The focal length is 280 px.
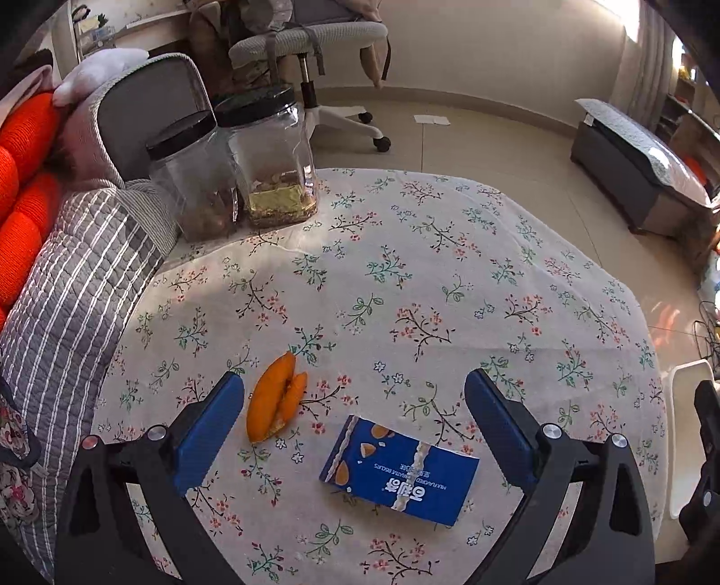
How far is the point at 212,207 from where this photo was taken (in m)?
0.298

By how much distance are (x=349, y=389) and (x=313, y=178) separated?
256 millimetres

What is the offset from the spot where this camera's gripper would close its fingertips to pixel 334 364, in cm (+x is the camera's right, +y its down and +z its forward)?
(-1.7, 2.1, 9.6)

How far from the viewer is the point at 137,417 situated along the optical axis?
19.8 centimetres

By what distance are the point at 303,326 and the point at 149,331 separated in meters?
0.192

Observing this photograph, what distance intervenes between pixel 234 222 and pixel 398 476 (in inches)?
13.18

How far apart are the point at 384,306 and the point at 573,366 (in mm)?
196

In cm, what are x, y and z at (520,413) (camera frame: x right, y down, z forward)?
(5.5, 3.8, 7.4)

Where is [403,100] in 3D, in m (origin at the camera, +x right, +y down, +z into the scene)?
(0.282, -1.135, 1.279)

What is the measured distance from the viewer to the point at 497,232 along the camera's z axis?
0.975ft

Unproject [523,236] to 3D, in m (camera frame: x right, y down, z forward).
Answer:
(0.217, -0.079, 0.305)

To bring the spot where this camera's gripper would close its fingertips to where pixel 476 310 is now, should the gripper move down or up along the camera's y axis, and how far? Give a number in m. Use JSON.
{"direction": "up", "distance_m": 0.023}

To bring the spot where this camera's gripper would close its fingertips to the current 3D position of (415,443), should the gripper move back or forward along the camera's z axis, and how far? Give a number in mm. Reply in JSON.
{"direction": "forward", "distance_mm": 39}

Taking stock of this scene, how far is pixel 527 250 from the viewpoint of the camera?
29.0 centimetres

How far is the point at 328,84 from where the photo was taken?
1.290 metres

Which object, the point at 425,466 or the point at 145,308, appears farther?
the point at 145,308

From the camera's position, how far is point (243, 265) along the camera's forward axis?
29.6cm

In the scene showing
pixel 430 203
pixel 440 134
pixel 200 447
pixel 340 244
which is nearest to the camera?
pixel 200 447

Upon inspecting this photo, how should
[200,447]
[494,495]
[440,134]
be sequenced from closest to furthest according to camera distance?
[200,447] → [494,495] → [440,134]

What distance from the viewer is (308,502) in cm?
16.4

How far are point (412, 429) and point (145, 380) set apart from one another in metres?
0.267

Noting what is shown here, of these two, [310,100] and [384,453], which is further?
[310,100]

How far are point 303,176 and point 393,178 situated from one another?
0.130 metres

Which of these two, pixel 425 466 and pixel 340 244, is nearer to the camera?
pixel 425 466

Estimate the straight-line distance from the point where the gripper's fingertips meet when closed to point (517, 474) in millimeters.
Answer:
88

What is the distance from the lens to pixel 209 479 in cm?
17.1

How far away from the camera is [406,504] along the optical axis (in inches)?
5.71
